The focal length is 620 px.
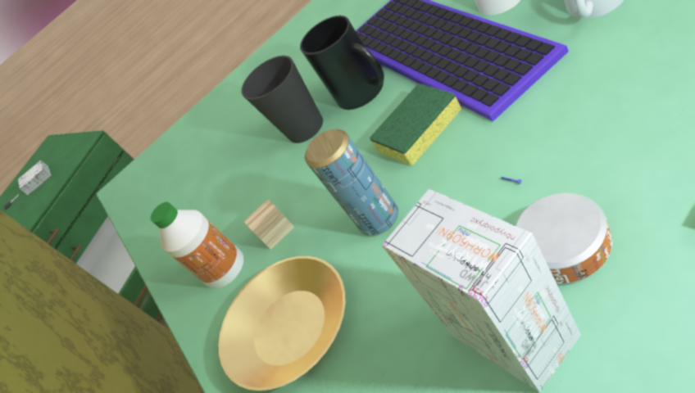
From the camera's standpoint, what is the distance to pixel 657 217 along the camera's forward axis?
57.0 cm

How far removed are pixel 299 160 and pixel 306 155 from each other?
0.232 m

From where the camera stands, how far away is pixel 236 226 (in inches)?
33.93

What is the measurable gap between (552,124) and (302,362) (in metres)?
0.382

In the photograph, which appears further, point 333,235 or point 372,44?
point 372,44

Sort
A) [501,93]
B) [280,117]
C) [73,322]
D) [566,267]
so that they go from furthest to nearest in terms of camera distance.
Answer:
[73,322]
[280,117]
[501,93]
[566,267]

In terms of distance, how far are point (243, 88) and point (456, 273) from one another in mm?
527

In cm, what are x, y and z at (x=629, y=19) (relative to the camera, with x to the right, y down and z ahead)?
(33.9, -21.3, 74.5)

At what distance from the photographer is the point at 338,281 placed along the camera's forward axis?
0.677 meters

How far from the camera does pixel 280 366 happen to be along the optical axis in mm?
666

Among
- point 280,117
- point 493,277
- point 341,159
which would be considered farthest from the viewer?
point 280,117

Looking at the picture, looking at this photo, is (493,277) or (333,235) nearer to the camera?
(493,277)

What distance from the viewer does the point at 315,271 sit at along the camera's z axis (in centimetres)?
71.2

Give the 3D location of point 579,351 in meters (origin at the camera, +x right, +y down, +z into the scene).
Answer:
(0.197, 0.132, 0.528)

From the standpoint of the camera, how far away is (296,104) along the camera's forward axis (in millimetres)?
859

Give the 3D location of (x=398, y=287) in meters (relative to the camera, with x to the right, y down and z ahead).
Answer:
(0.055, 0.097, 0.662)

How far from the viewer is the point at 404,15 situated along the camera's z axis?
0.964m

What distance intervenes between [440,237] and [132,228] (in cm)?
66.1

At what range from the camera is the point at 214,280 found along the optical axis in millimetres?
786

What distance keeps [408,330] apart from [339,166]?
18.0cm

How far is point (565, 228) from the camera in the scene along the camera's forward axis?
56.7 centimetres

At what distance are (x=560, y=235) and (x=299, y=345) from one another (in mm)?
296
